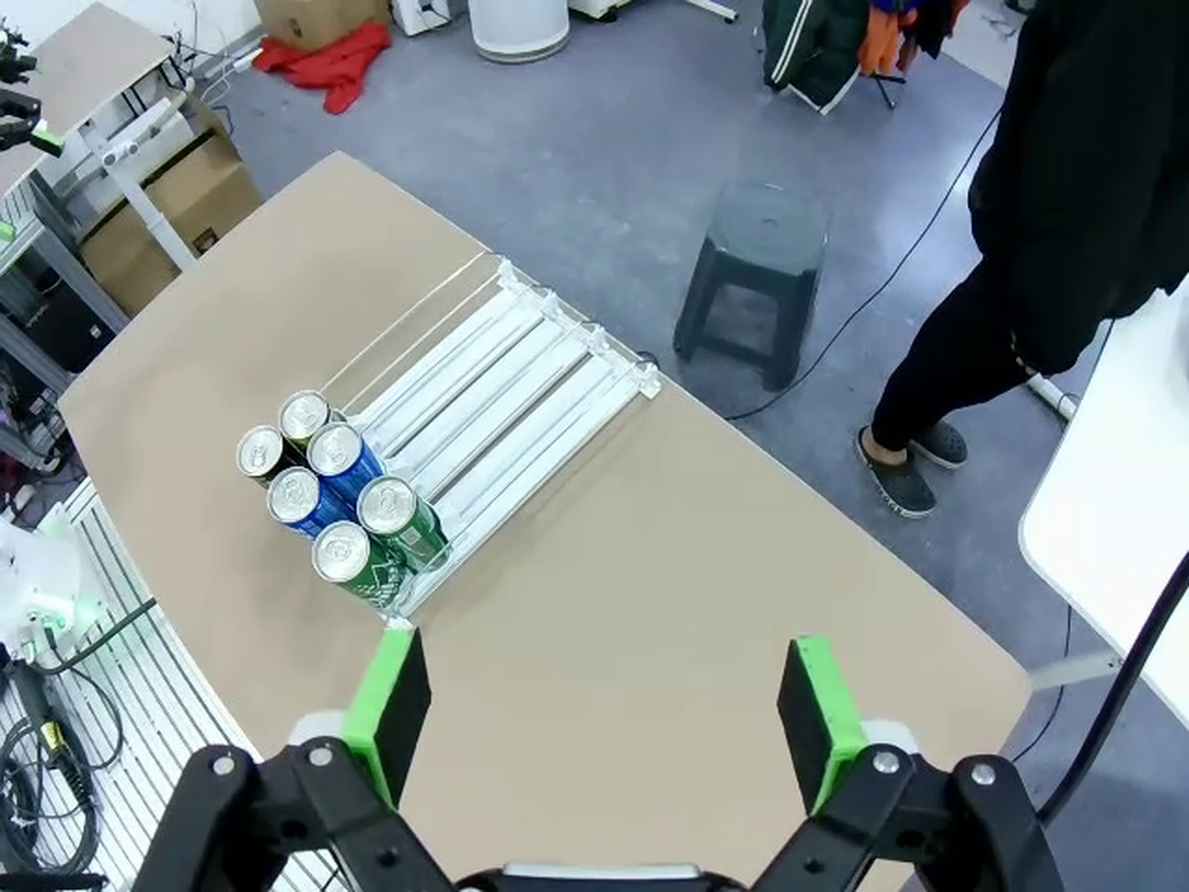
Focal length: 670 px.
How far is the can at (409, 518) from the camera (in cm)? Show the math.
True span ≈ 4.9 cm
Endpoints: (387, 545), (424, 501)
Apparent span = √((424 - 387)² + (545 - 501)²) = 57 px
Distance = focal length × true span / apparent span = 670 × 4.9 / 57 = 57.6 cm
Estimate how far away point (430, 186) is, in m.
2.064
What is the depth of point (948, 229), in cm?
195.5
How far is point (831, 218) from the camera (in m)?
1.966
